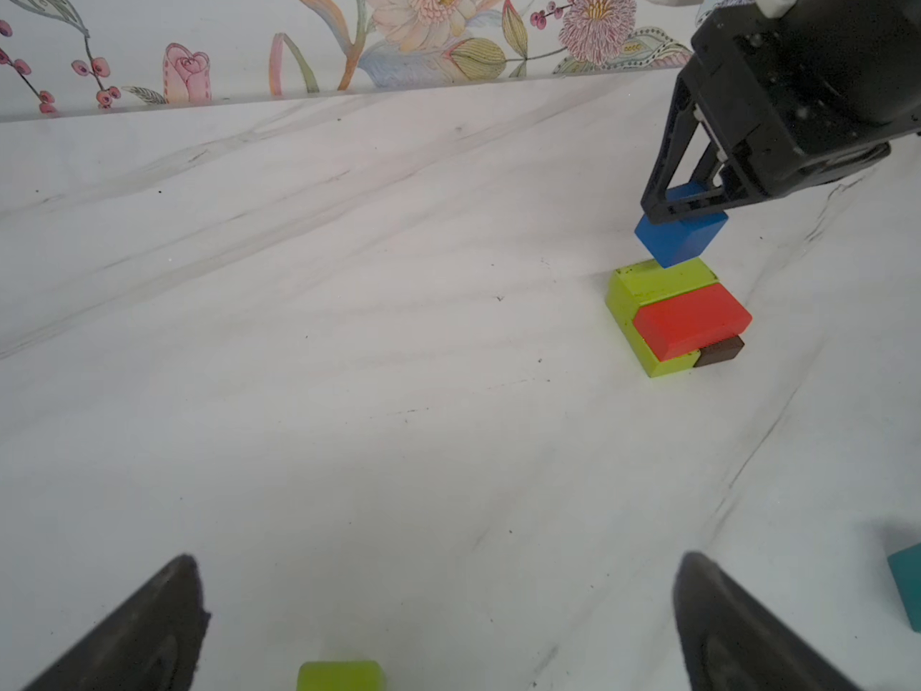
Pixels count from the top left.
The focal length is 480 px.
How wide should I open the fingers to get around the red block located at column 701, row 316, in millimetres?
around 32 millimetres
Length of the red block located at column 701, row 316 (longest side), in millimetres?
around 63 millimetres
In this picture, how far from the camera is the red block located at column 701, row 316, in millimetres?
around 287 millimetres
